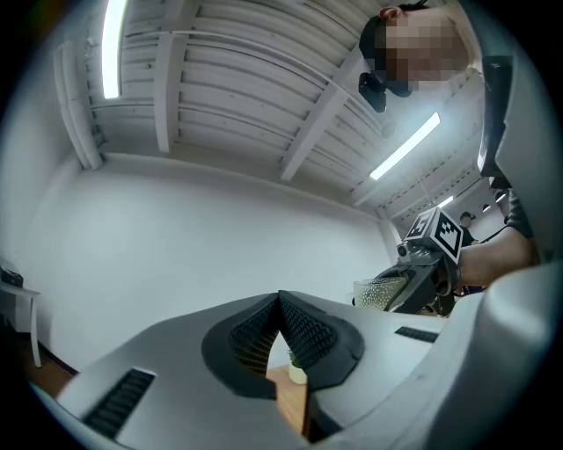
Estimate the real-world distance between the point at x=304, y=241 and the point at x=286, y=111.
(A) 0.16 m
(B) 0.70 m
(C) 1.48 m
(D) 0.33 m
C
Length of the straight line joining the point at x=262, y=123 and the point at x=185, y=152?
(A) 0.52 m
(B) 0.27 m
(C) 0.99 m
C
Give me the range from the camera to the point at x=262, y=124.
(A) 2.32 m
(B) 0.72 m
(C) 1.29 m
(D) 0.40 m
C
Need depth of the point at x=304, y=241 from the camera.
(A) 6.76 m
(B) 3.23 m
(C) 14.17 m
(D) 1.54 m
D
